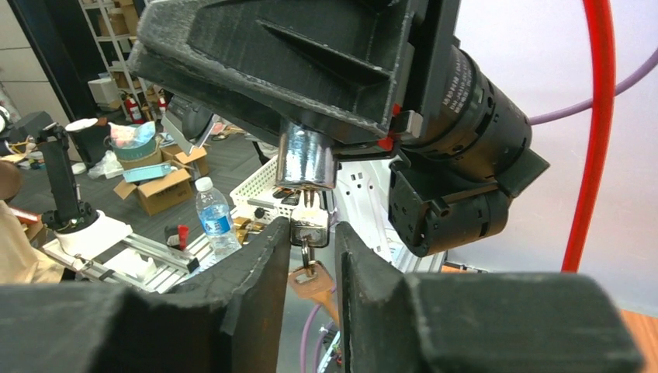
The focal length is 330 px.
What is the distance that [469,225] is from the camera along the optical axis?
0.770ft

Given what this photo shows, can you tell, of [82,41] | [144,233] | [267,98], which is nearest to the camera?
[267,98]

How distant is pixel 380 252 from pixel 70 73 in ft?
13.865

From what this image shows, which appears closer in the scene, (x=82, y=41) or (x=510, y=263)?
(x=510, y=263)

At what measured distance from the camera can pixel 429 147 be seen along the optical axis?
176mm

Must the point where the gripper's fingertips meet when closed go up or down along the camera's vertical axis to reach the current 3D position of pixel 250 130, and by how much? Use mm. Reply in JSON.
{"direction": "up", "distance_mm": 42}

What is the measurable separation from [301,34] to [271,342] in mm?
97

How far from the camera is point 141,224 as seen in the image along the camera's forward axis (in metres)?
2.407

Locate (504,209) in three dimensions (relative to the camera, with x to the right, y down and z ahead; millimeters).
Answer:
(130, 18, 240)

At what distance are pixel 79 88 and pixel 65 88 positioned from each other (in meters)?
0.293

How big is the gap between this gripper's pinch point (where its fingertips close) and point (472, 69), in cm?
11.0

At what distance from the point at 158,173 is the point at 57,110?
1703mm

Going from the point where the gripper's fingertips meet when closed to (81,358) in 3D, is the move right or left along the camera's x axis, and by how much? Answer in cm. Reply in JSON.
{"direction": "left", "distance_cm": 1.6}

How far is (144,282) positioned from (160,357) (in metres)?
0.828

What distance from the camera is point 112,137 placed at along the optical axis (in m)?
2.619

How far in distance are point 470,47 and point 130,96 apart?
490.0cm

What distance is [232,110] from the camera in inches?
5.15

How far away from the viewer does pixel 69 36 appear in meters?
3.498

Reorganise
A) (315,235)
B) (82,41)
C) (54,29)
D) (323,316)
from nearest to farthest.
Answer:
1. (315,235)
2. (323,316)
3. (54,29)
4. (82,41)

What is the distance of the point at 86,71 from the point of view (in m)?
3.833

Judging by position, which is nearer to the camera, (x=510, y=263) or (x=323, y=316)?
(x=323, y=316)

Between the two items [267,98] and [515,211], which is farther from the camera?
[515,211]

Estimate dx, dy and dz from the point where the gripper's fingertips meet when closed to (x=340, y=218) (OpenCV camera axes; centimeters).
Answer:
(2.7, 3.0, 32.3)

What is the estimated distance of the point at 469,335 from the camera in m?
0.031

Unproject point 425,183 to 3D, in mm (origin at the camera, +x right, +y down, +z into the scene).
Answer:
(69, -1, 230)

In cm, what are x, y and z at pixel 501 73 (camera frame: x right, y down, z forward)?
(28.7, -18.1, 53.9)

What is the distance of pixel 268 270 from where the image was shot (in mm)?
93
